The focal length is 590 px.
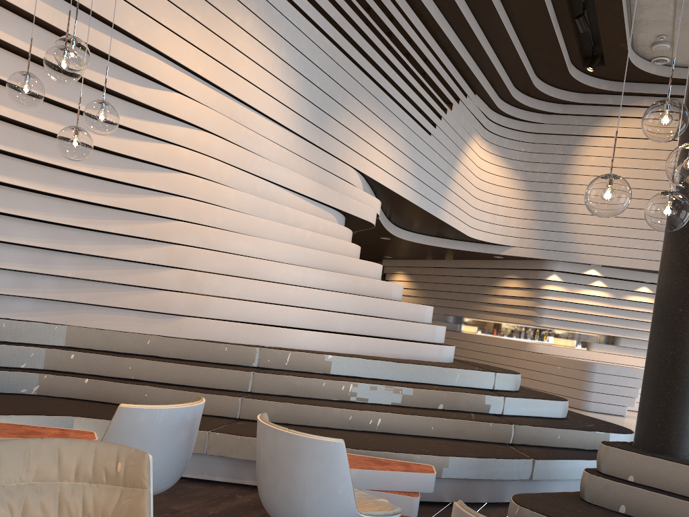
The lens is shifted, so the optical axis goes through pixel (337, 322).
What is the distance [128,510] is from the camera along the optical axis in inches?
74.7

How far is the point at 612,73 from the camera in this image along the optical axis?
10314 millimetres

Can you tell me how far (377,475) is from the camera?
3569 millimetres

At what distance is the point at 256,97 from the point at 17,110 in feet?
6.60

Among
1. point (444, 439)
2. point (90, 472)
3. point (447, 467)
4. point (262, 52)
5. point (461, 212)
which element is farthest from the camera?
point (461, 212)

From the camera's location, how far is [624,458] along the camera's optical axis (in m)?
3.44

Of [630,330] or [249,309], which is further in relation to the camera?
[630,330]

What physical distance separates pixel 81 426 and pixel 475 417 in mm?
2989

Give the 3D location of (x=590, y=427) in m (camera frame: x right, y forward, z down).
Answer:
(2.23, 5.23, 0.92)

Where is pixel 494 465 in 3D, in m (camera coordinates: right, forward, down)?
(1.14, 4.32, 1.04)

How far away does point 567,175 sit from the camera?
1106 cm

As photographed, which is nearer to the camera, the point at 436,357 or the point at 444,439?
the point at 444,439

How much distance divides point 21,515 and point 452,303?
41.0 ft

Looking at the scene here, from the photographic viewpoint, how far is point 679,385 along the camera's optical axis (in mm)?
3401

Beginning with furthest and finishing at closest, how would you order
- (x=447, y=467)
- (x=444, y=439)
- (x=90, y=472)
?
(x=444, y=439)
(x=447, y=467)
(x=90, y=472)

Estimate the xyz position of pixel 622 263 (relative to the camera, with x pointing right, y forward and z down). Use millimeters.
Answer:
(5174, 10791, -1076)

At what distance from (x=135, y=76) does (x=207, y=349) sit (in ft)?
6.57

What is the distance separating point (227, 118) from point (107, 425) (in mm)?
2534

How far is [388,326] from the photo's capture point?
550 centimetres

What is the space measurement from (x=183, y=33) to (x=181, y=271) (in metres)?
1.70

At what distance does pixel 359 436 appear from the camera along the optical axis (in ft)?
14.5

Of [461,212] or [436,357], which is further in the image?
[461,212]

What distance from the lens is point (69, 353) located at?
438 centimetres
